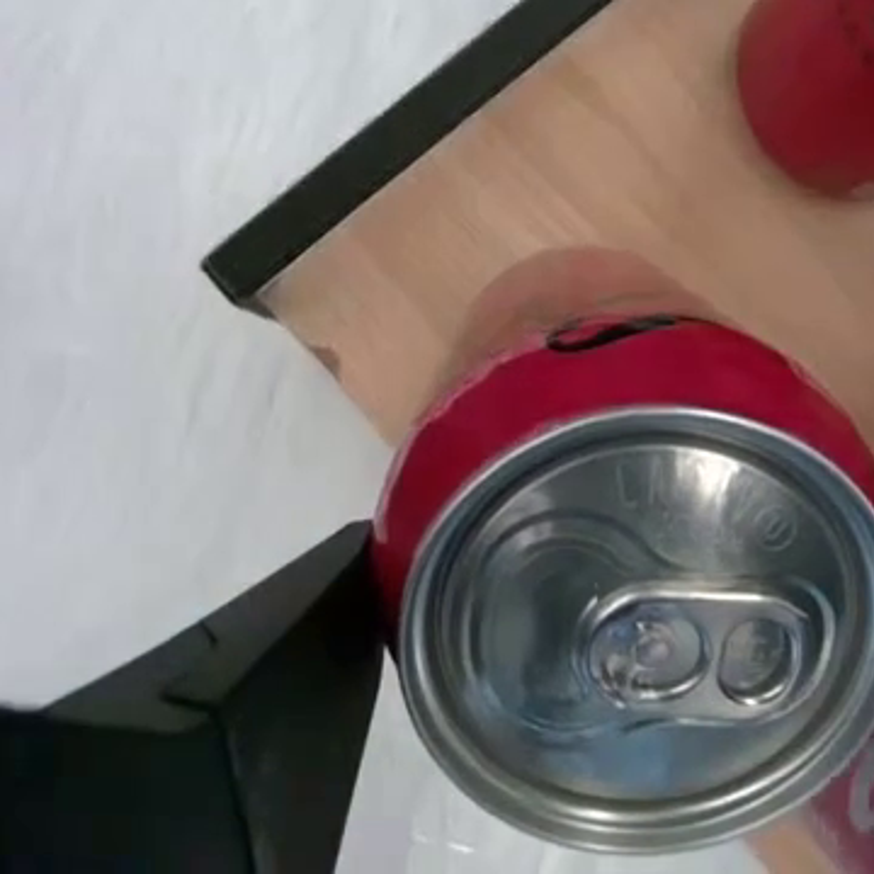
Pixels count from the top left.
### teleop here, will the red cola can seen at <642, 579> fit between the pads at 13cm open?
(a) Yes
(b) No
(a)

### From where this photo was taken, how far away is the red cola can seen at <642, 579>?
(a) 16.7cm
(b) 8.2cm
(b)

